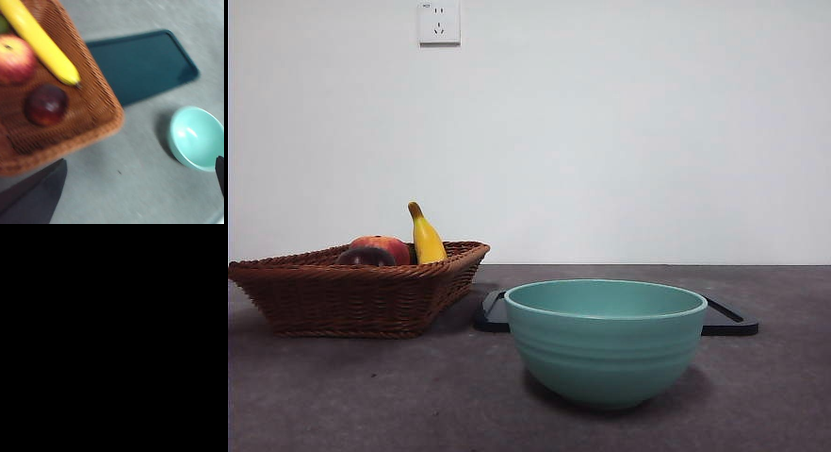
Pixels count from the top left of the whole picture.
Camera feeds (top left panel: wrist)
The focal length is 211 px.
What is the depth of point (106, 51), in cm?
46.7
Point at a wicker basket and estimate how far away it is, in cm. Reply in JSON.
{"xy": [99, 100], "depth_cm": 36.3}
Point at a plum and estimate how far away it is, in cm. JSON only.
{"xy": [46, 105], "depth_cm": 29.8}
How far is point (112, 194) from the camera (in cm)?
34.2
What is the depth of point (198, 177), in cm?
41.6
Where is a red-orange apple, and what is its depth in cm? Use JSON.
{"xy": [9, 58], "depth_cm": 30.0}
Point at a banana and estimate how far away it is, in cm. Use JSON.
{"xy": [38, 39], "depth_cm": 35.4}
